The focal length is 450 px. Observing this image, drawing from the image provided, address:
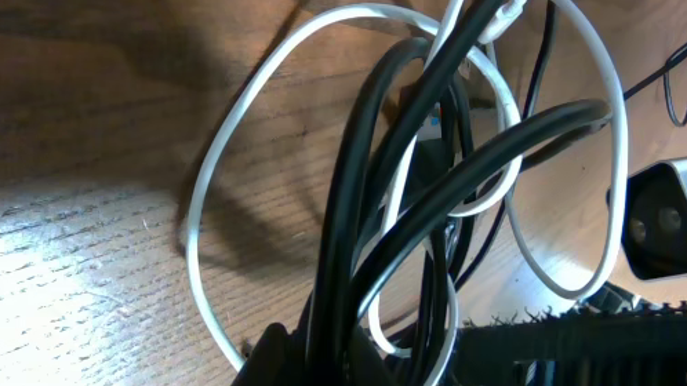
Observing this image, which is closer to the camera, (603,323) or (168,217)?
(168,217)

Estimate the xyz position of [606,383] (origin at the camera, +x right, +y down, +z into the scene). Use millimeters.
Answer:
(74, 54, 130)

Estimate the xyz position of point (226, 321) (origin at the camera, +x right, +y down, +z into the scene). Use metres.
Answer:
(-0.037, 0.041, 0.139)

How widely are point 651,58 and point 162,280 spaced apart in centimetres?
47.8

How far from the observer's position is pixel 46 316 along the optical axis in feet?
0.306

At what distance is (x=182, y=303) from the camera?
4.78 inches

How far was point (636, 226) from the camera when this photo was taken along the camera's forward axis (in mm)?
184

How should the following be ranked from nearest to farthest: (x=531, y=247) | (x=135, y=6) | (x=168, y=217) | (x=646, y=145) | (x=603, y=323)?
(x=135, y=6)
(x=168, y=217)
(x=603, y=323)
(x=531, y=247)
(x=646, y=145)

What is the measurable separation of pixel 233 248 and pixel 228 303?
0.065ft

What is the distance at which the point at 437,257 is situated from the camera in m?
0.155

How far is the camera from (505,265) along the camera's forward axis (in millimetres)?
352

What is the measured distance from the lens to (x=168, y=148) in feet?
0.323

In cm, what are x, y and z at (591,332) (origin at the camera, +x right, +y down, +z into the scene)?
(6.7, 3.8, 12.6)

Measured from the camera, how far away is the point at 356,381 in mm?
69

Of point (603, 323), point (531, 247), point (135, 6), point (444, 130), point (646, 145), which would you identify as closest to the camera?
point (135, 6)

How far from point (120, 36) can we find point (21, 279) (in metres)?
0.052

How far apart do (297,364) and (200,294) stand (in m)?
0.048

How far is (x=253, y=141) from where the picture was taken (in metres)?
0.116

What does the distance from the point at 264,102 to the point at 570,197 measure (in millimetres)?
379

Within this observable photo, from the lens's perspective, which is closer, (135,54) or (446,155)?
(135,54)

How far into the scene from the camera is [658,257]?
0.175m

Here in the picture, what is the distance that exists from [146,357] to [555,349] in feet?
0.376

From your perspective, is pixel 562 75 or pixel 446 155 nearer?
pixel 446 155
